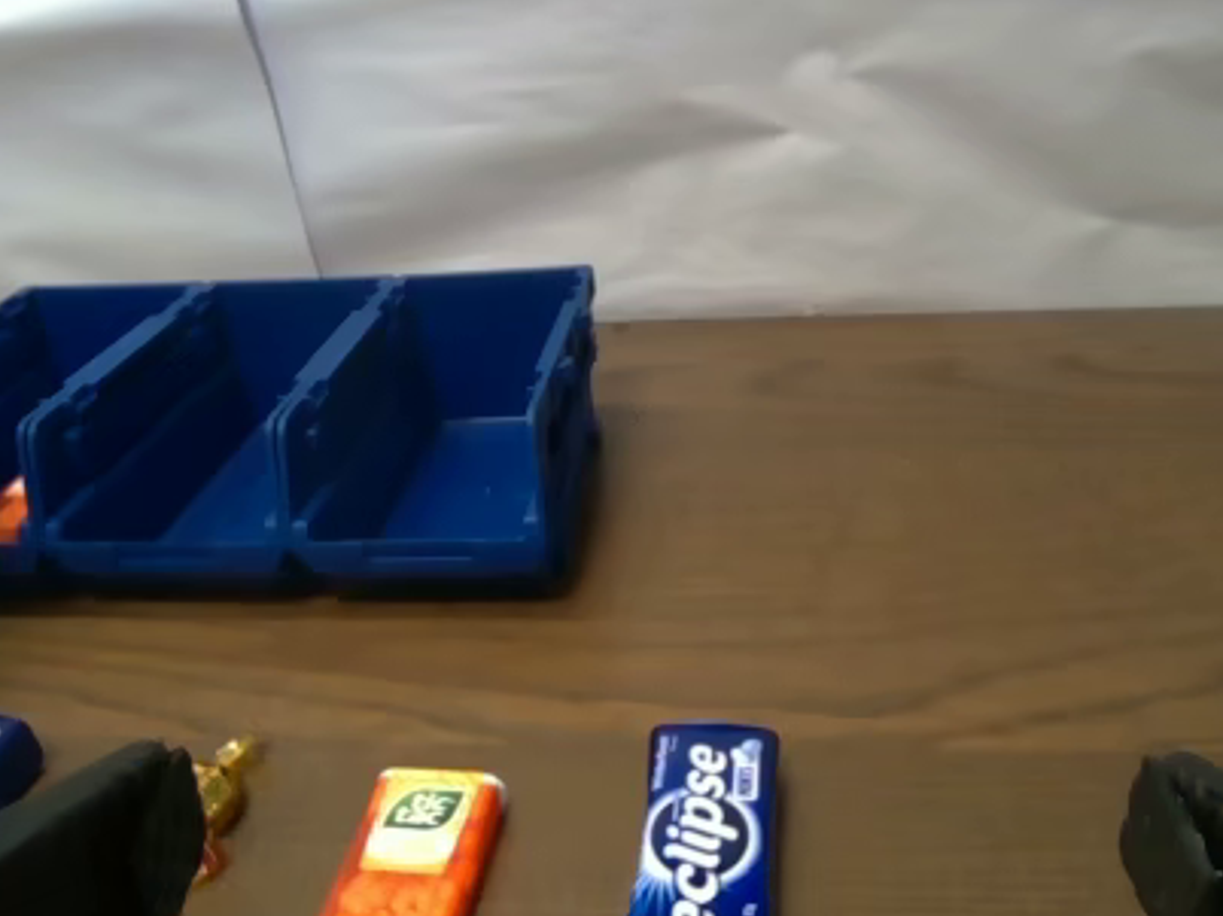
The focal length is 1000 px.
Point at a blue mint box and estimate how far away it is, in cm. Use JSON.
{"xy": [701, 896], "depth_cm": 23.9}
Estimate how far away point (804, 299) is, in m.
0.580
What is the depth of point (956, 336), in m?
0.574
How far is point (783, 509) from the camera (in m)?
0.435
